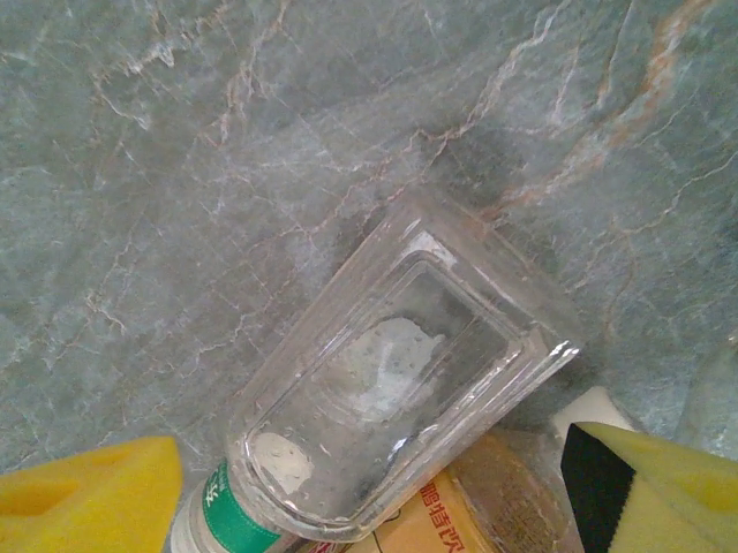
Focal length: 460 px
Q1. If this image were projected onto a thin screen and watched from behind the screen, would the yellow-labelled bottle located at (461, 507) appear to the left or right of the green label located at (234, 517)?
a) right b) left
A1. b

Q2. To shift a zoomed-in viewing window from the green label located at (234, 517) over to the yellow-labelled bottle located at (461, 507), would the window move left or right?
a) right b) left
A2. a

